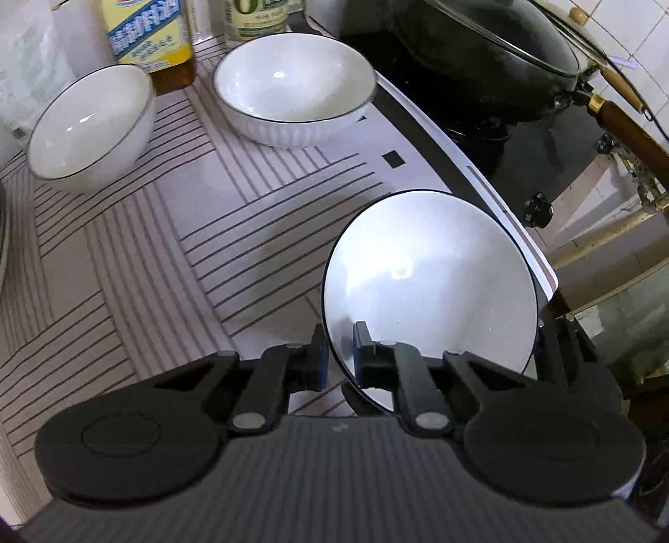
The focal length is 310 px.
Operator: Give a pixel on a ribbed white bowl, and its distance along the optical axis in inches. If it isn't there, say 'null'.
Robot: (292, 84), 9.5 in
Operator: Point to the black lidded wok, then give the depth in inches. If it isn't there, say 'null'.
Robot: (480, 45), 8.4 in
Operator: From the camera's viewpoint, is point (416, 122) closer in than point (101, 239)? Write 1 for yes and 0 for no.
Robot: 0
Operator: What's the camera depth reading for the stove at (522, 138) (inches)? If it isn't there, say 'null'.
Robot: 15.3 in
